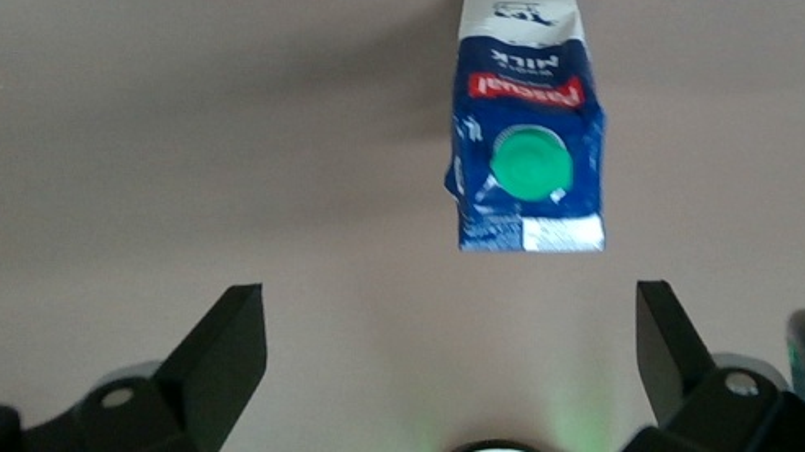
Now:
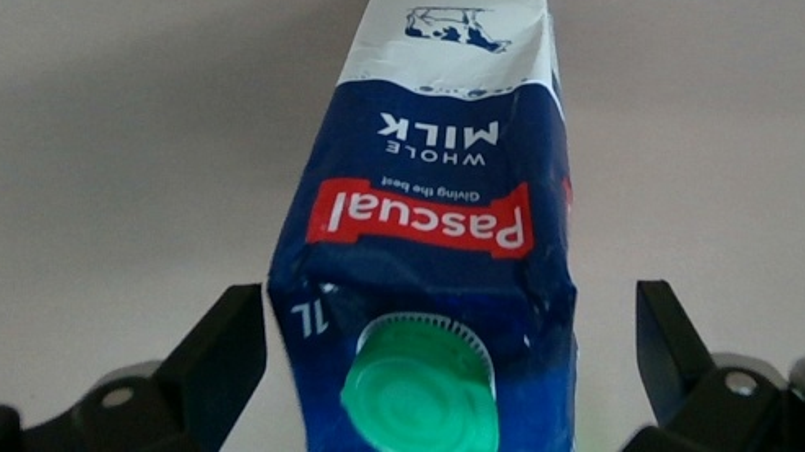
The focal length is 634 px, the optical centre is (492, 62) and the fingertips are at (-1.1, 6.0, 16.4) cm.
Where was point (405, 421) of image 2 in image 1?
[523, 175]
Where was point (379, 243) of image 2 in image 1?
[506, 99]
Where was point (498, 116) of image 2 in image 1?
[556, 53]
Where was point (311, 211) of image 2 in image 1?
[467, 84]
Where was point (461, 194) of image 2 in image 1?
[540, 85]
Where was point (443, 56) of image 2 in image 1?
[519, 26]
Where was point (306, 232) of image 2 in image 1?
[468, 92]
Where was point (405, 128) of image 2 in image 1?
[505, 57]
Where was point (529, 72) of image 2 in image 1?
[571, 34]
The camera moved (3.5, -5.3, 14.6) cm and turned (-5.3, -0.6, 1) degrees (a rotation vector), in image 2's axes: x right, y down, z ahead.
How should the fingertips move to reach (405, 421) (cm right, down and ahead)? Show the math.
Match in image 1: (523, 175)
Lens distortion: small
With the camera's turn undone = (523, 175) rotated by (5.3, 0.6, -1) degrees = (531, 115)
Parallax in y = 115 - 421 = -306 px
Pixels from centre = 115 - 62 = 53 px
Depth = (focal length · move down - pixels from centre · move ahead) / parallax = (634 · (-5.3) - 53 · 14.6) / (-306) = (-3360.2 - 773.8) / (-306) = -4134 / (-306) = 13.5 cm
Right of the camera = (x - centre x) · depth / focal length = (405 - 492) · 13.5 / 634 = -1.9 cm
Down from the camera = (y - centre y) · depth / focal length = (421 - 62) · 13.5 / 634 = 7.6 cm
Offset = (right, down, depth) - fingertips = (-1.9, 7.6, 13.5) - (-1.1, 6.0, 16.4) = (-0.8, 1.6, -2.9) cm
Between the fingers? maybe
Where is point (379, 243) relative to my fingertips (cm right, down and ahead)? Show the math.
Match in image 1: (506, 99)
Lens distortion: small
With the camera's turn undone = (506, 99) rotated by (5.3, 0.6, -1) degrees = (513, 40)
Parallax in y = 40 - 243 = -203 px
Pixels from centre = 40 - 62 = -22 px
Depth = (focal length · move down - pixels from centre · move ahead) / parallax = (634 · (-5.3) - (-22) · 14.6) / (-203) = (-3360.2 - (-321.2)) / (-203) = -3039 / (-203) = 15.0 cm
Right of the camera = (x - centre x) · depth / focal length = (379 - 492) · 15.0 / 634 = -2.7 cm
Down from the camera = (y - centre y) · depth / focal length = (243 - 62) · 15.0 / 634 = 4.3 cm
Offset = (right, down, depth) - fingertips = (-2.7, 4.3, 15.0) - (-1.1, 6.0, 16.4) = (-1.6, -1.7, -1.4) cm
Between the fingers? no
